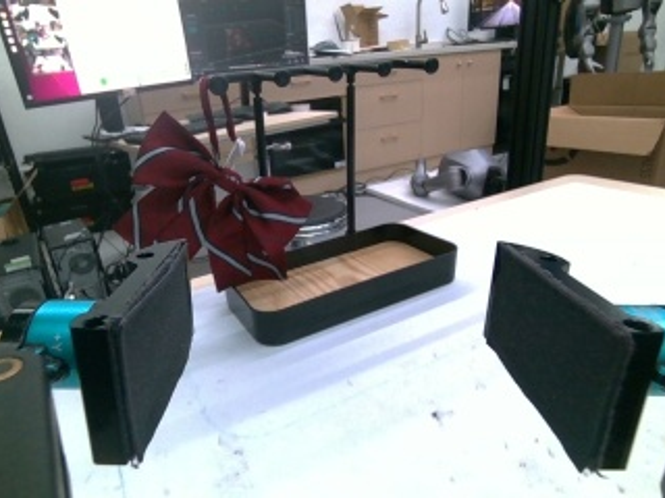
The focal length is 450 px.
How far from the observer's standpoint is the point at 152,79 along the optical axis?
62.46 inches

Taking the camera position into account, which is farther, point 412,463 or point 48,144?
point 48,144

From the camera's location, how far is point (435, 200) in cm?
265.9

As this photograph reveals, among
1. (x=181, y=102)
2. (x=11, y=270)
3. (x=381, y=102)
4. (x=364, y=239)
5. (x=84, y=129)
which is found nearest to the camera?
(x=364, y=239)

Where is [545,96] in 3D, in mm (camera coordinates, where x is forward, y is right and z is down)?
(1414, 640, -462)

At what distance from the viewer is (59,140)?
2.610m

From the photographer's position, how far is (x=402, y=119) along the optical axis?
3.160 meters

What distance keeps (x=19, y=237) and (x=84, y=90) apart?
572 millimetres

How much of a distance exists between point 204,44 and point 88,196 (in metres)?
1.268

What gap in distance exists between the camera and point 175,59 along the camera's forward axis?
1.628 m

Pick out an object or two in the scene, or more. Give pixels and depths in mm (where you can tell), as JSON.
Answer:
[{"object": "black T-shaped rack", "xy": [343, 71], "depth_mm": 380}, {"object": "wooden floor", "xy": [343, 281]}, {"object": "dark red striped bow", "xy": [213, 208], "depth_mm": 330}]

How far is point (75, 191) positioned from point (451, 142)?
260.9cm

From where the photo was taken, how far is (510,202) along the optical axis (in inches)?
24.05

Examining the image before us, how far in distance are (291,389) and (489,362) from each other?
0.133 meters

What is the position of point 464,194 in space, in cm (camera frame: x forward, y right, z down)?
(256.2, 72.3, -30.5)

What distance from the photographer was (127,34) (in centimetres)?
148.7

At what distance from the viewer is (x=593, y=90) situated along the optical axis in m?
2.161
